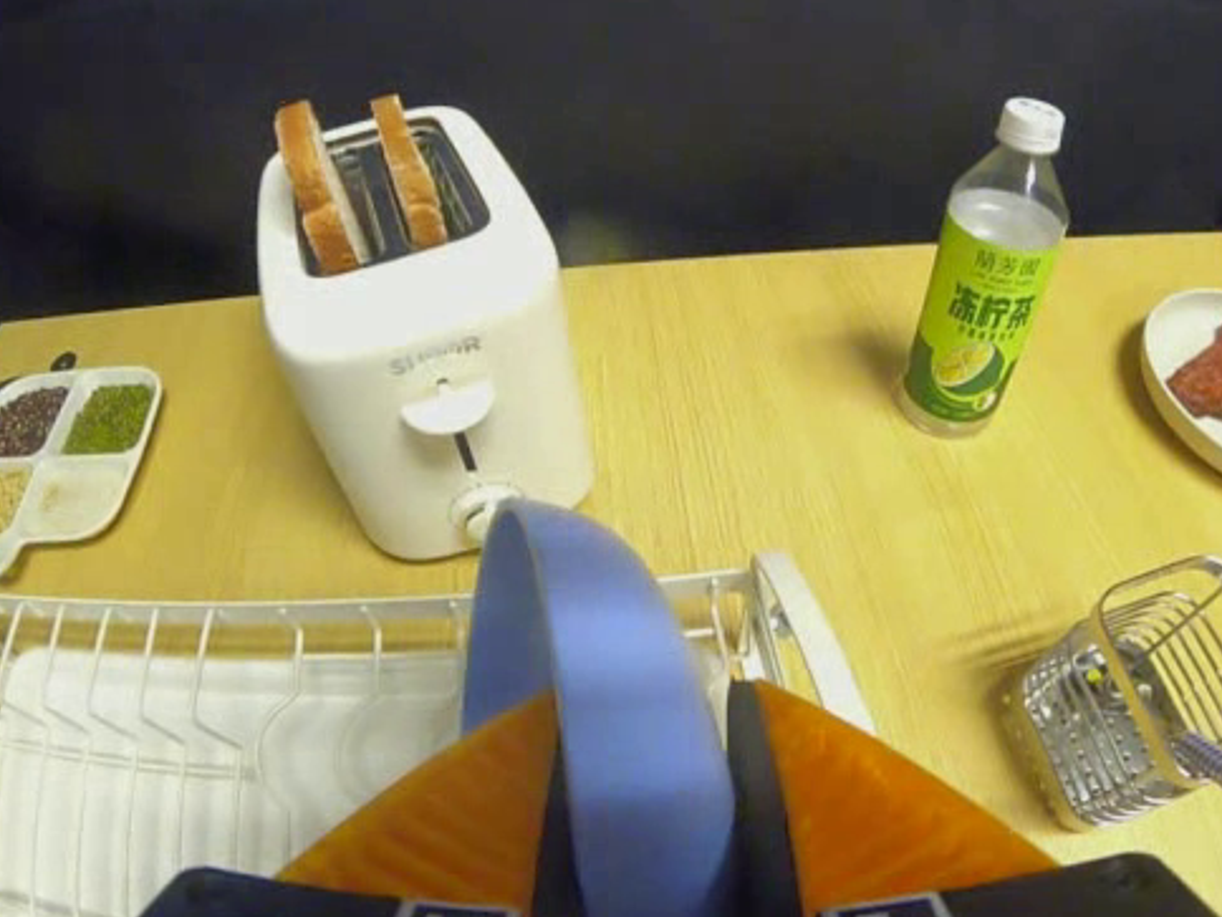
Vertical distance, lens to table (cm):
35.2
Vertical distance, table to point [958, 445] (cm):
0.0
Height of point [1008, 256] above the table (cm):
14.5
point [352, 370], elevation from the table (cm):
15.1
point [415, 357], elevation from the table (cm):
15.2
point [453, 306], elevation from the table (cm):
16.6
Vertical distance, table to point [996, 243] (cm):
15.0
